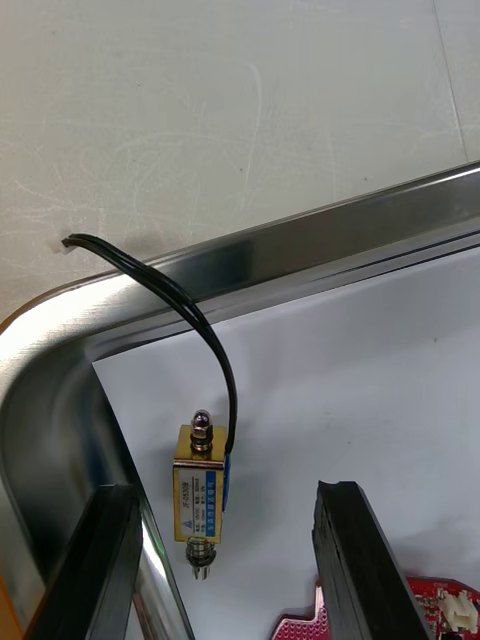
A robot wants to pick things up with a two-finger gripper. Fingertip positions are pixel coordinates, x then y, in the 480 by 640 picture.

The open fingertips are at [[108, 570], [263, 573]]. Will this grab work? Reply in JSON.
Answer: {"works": false, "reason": "misses"}

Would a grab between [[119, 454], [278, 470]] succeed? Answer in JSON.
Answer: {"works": true}

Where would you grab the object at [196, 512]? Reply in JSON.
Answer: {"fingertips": [[138, 458], [259, 464]]}

